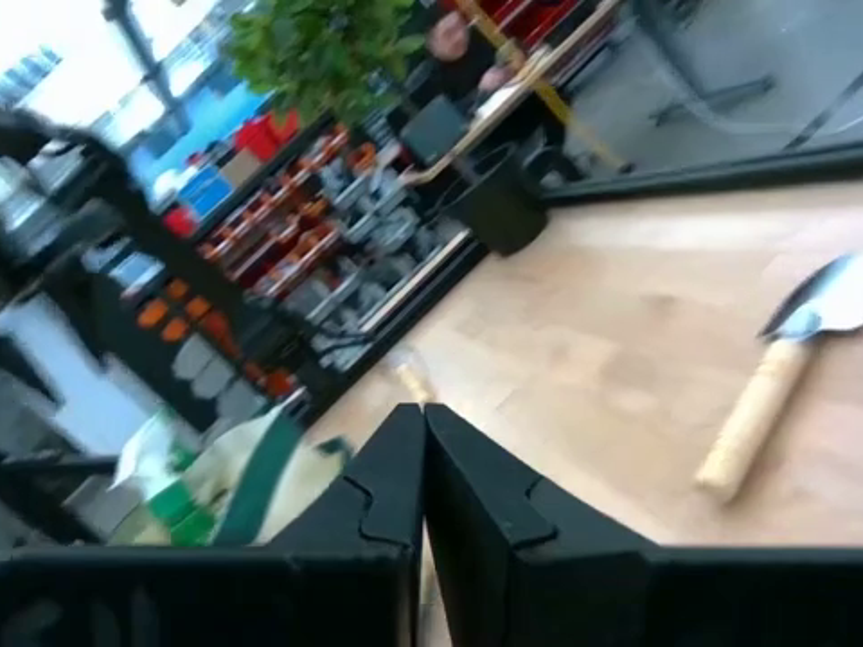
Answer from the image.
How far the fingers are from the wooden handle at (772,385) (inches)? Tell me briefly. The gap is 9.9 in.
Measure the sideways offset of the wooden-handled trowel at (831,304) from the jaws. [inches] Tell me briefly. Should be 9.1 in right.
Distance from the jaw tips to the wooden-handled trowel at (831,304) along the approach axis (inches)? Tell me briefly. 7.4 in forward.
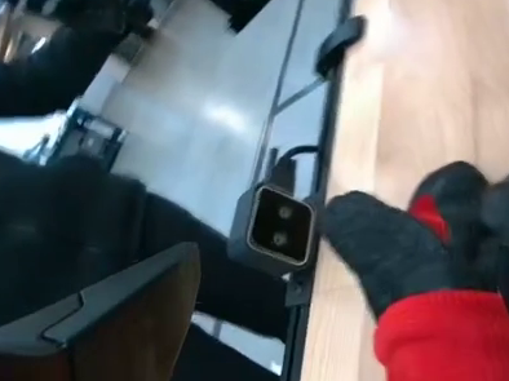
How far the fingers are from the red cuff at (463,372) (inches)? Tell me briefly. The gap is 1.7 in.
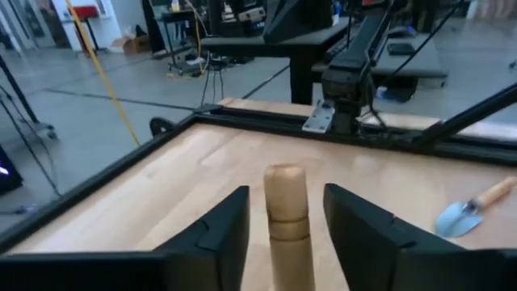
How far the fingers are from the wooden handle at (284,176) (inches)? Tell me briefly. The gap is 0.5 in.
